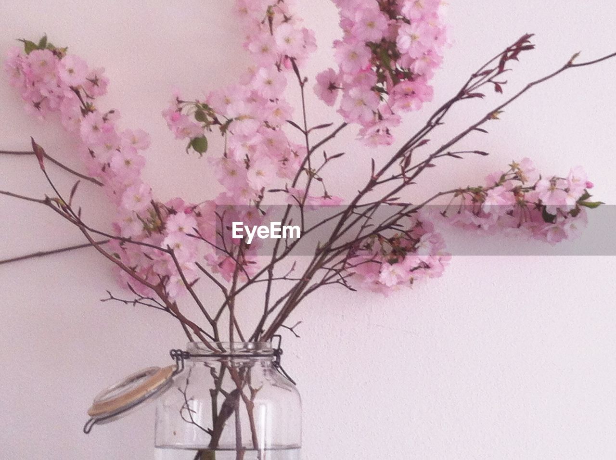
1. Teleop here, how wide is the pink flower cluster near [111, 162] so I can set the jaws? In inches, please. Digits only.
3.0
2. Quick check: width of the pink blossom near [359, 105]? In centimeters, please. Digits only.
4.1
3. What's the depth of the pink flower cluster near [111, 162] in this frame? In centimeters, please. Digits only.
113.0
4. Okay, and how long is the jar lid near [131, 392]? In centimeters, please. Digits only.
9.7
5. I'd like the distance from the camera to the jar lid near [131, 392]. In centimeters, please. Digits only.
99.5
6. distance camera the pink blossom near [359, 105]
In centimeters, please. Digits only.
103.0
